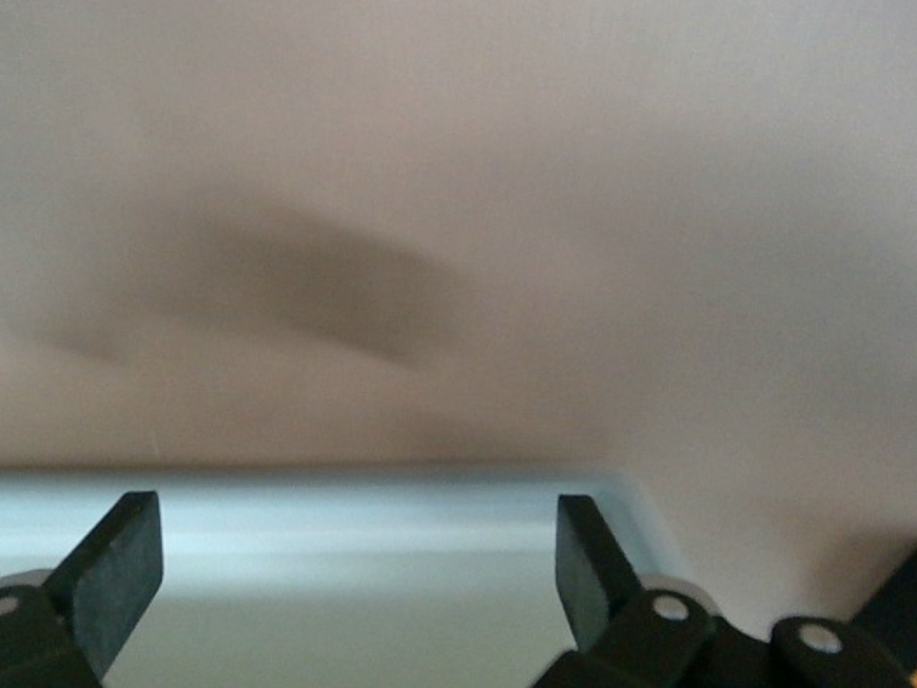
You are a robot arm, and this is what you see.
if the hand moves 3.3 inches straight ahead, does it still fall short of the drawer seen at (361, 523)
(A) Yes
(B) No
(B) No
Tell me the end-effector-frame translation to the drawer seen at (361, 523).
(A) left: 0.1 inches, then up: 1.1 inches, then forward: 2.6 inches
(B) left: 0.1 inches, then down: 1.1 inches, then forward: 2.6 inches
(B) left: 0.1 inches, then down: 1.1 inches, then forward: 2.6 inches
